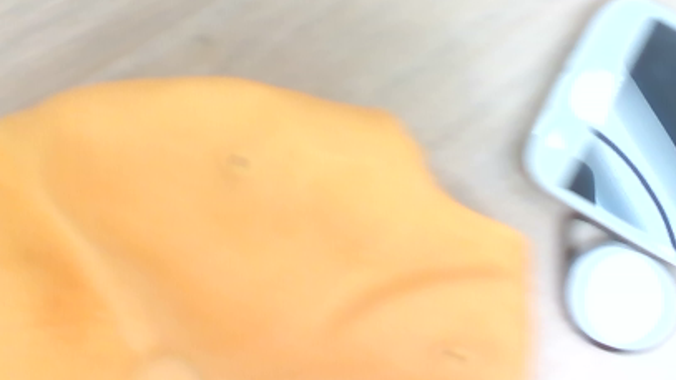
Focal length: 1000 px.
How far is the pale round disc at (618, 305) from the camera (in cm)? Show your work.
Actual size: about 3.1 cm
Edges: (601, 345), (642, 254)
Size in the image = sqrt((642 - 601)^2 + (345 - 254)^2) = 100 px
Depth = focal length * actual size / size in the image = 1000 * 3.1 / 100 = 31.0 cm
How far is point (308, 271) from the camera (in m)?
0.267
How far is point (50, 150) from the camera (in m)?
0.267
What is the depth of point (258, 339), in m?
0.261
